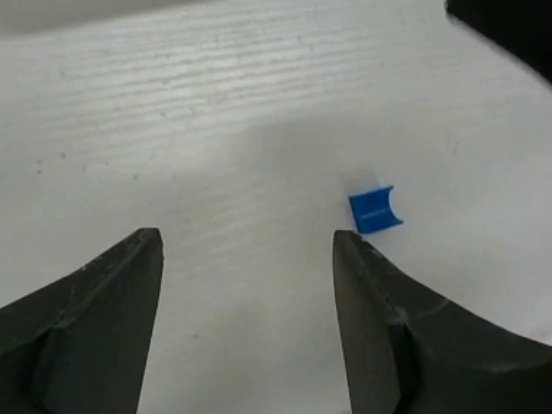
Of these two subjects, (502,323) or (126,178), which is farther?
(502,323)

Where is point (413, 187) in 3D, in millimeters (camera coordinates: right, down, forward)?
(57, -8, 234)

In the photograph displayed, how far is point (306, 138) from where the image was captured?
0.220 metres

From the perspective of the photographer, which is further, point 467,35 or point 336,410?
point 467,35

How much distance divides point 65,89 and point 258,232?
3.30 inches

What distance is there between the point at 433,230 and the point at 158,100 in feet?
0.403

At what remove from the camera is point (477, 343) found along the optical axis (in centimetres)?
7.6

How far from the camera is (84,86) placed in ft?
0.631

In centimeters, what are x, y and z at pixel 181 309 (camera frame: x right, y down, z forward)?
(-3.3, 3.5, 19.8)

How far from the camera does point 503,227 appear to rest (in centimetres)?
24.8

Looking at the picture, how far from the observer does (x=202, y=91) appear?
0.207m

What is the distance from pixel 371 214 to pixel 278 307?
5.1 centimetres

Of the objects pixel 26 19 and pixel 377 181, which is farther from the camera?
pixel 377 181

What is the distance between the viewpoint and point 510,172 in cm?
25.2

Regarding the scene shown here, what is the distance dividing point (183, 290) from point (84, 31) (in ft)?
0.316

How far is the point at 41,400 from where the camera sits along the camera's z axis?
0.074 meters

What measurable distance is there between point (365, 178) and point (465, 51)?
0.262 feet

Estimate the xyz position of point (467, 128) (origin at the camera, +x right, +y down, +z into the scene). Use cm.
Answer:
(8.4, -3.5, 24.7)

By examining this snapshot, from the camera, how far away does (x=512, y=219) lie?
250 millimetres

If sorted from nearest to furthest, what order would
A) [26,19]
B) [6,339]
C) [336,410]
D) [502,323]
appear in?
[6,339] → [26,19] → [336,410] → [502,323]

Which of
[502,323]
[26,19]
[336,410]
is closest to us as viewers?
[26,19]

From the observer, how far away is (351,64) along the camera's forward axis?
0.752ft

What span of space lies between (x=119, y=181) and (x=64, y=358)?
118mm
